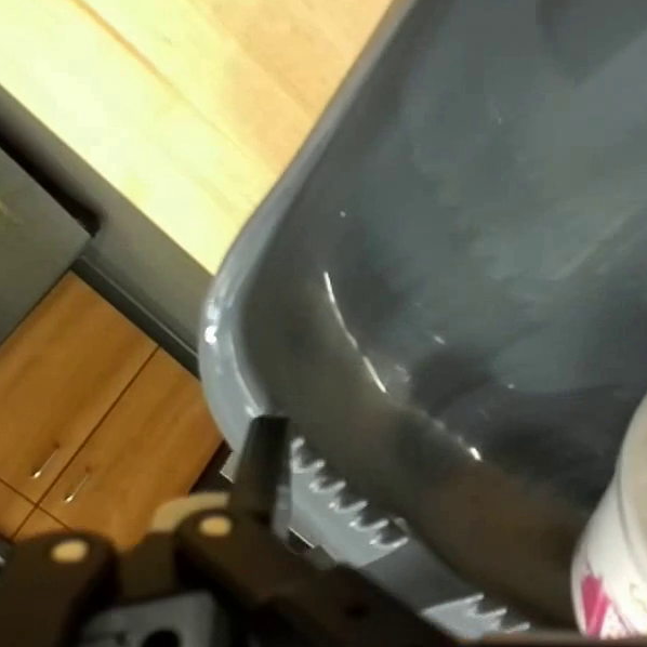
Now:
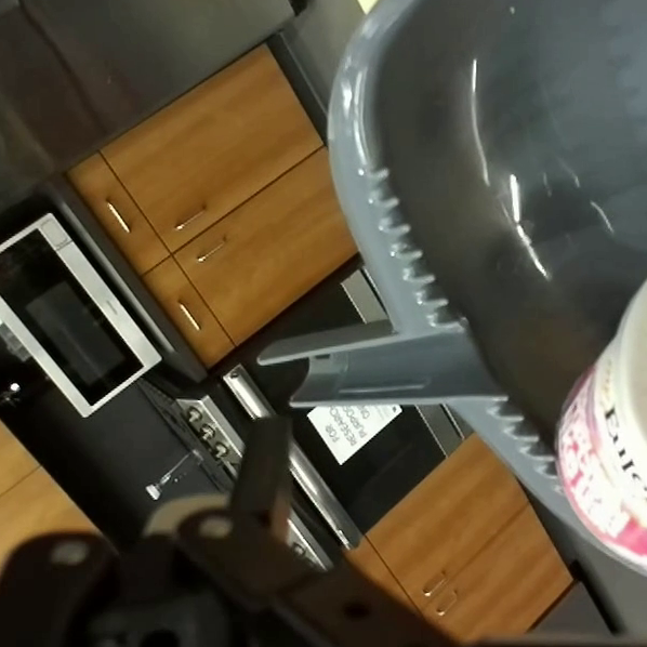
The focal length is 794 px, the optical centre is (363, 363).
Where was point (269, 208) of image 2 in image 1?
[125, 423]
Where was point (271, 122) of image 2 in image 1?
[99, 342]
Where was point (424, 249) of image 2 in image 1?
[344, 476]
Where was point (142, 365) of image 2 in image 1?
hidden
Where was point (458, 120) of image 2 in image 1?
[324, 331]
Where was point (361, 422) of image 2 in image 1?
hidden
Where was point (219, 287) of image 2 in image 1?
[97, 519]
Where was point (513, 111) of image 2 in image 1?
[374, 304]
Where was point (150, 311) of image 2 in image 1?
hidden
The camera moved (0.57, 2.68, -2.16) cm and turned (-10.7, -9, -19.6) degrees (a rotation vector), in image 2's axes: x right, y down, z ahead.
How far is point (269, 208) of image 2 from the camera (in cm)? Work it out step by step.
Same point in image 1: (125, 423)
Lens distortion: small
With the camera's turn undone = (125, 423) rotated by (10.7, 9, 19.6) degrees = (271, 216)
Shift in y = 216 - 208 = 8 px, too small to triangulate
Depth by eye ≈ 207.5 cm
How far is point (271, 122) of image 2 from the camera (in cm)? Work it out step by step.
Same point in image 1: (99, 342)
Lens distortion: small
With the camera's turn undone = (99, 342) rotated by (10.7, 9, 19.6) degrees = (271, 130)
Shift in y = 130 - 122 = 8 px, too small to triangulate
Depth by eye ≈ 204.7 cm
